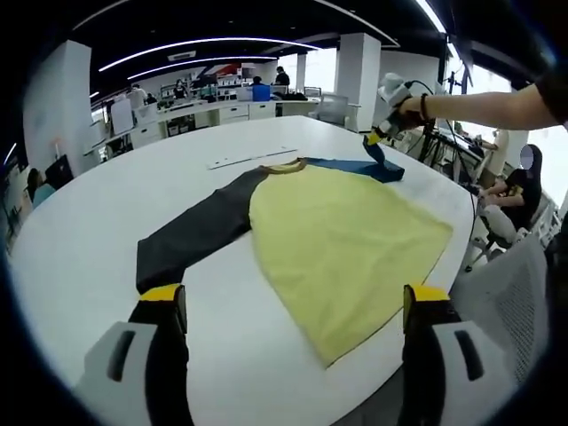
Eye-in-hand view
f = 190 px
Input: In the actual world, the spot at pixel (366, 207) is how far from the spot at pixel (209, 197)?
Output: 31.6 cm
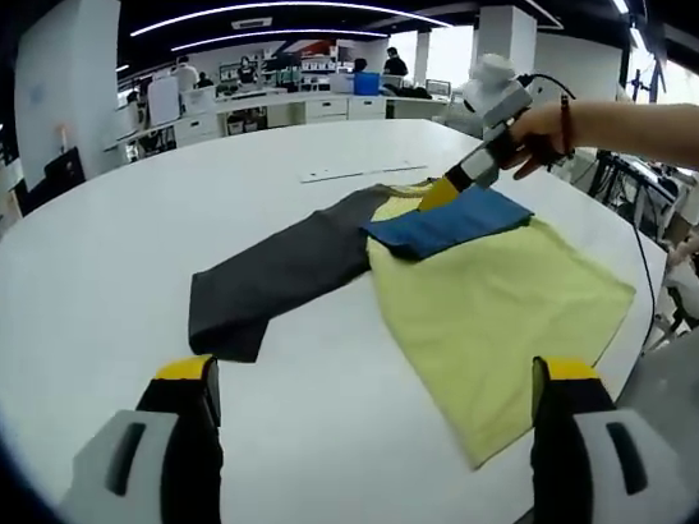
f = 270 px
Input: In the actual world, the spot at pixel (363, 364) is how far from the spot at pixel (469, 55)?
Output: 608.1 cm
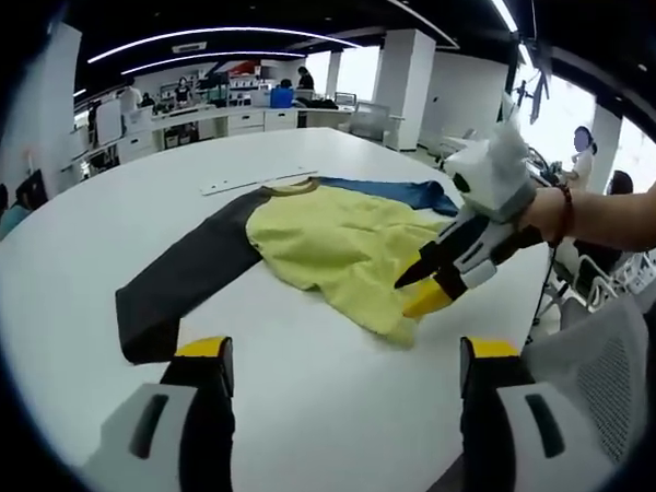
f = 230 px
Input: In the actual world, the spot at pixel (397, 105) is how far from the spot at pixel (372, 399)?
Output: 452.2 cm
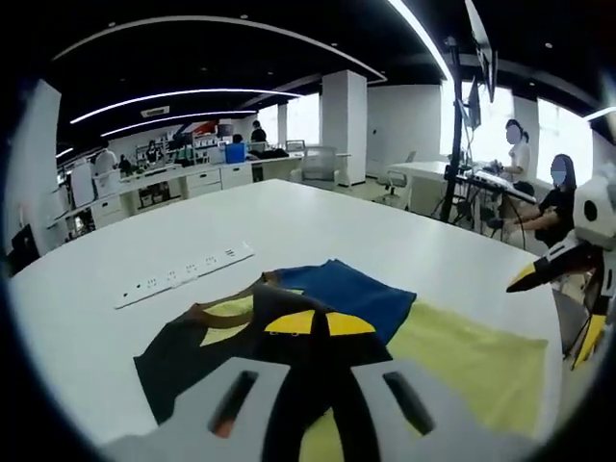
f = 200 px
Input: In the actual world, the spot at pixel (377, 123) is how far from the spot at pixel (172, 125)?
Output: 618.0 cm
